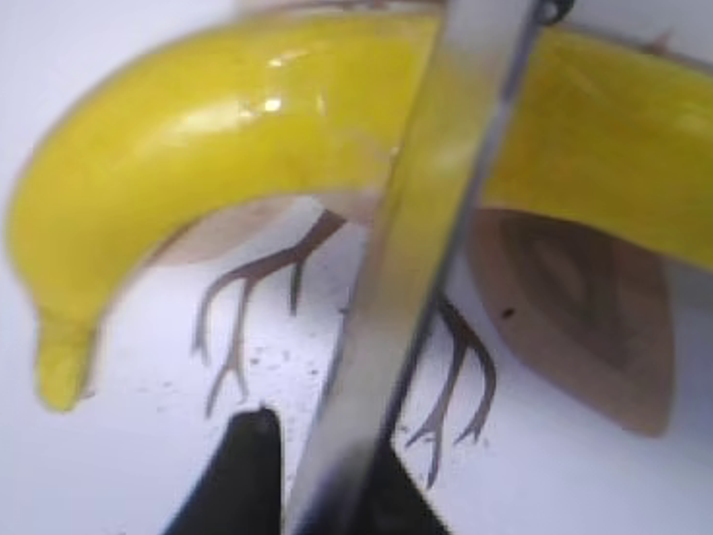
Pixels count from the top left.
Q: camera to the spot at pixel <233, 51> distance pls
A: 0.178 m
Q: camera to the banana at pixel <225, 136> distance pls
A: 0.184 m
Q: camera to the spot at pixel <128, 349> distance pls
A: 0.230 m
